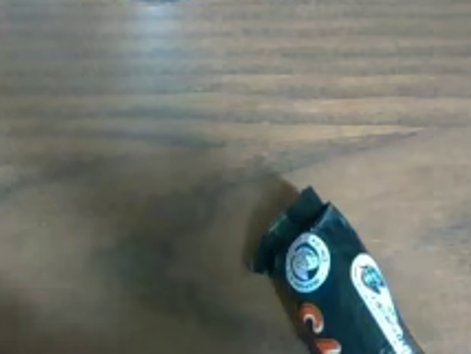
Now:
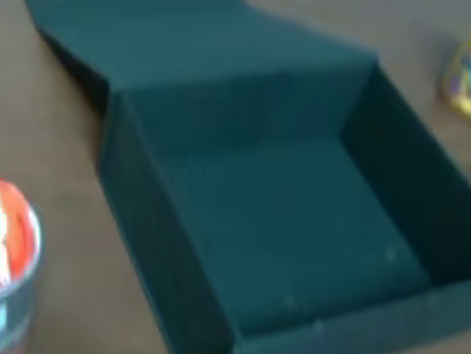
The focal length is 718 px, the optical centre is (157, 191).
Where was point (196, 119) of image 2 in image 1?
out of view
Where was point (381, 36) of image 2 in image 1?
out of view
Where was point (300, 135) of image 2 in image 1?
out of view
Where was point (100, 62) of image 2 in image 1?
out of view
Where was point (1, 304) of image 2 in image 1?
out of view
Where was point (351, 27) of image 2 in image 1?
out of view
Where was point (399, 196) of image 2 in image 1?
out of view
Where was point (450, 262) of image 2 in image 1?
out of view
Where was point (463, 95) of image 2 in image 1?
out of view
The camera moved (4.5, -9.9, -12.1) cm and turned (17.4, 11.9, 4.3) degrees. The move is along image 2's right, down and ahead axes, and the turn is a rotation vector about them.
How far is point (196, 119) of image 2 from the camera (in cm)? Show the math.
Match in image 1: out of view, so can't triangulate
Estimated depth ≈ 48.0 cm
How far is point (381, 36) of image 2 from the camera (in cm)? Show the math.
Match in image 1: out of view, so can't triangulate
Estimated depth ≈ 66.7 cm
